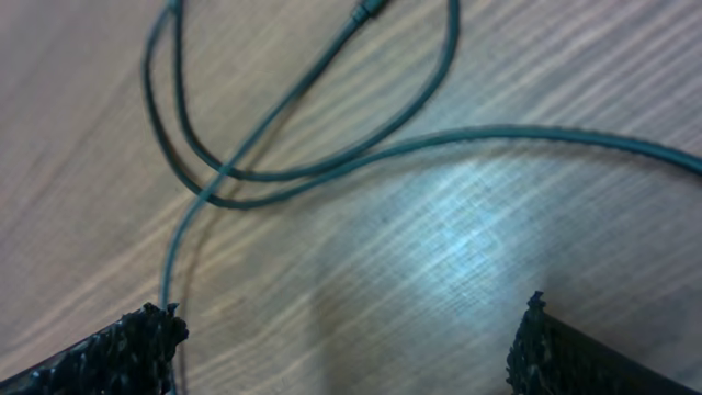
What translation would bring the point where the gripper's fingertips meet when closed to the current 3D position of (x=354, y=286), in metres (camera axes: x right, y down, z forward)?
(0.003, 0.005, 0.060)

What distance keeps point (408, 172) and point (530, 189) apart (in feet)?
0.157

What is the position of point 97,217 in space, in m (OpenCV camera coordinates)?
(-0.167, 0.015, 0.235)

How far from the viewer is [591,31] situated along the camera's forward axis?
0.135 meters

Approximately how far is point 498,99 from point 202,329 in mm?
179

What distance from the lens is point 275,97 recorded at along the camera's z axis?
19.1 cm

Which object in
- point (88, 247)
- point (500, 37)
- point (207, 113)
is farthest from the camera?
point (88, 247)

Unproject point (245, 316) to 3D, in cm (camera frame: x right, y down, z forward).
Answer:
(-5.1, 5.9, 17.5)

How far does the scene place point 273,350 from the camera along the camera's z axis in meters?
0.165

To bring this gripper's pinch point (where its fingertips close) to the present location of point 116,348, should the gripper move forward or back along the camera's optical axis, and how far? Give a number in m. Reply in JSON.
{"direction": "back", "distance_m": 0.022}

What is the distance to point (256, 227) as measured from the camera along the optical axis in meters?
0.181

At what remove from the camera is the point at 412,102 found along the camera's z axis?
0.519 ft

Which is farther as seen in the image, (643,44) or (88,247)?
(88,247)

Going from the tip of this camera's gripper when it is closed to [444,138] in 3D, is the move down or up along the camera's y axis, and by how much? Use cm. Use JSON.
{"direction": "up", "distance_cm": 5.8}

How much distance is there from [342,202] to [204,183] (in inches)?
3.42

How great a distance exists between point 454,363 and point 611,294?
59 mm

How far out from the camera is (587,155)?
12.8 centimetres

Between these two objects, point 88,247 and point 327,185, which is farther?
point 88,247

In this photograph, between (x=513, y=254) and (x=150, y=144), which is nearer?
(x=513, y=254)

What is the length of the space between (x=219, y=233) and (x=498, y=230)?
138 mm

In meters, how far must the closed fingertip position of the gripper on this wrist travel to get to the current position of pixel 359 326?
0.060

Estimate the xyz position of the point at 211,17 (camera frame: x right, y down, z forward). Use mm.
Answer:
(-87, -114, 225)

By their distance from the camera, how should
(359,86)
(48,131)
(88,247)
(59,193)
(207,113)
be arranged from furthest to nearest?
(48,131)
(59,193)
(88,247)
(207,113)
(359,86)

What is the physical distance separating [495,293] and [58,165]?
30.9 cm

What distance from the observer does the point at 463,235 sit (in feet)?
0.462

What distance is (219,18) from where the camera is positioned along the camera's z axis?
0.222 meters

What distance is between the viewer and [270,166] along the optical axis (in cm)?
18.4
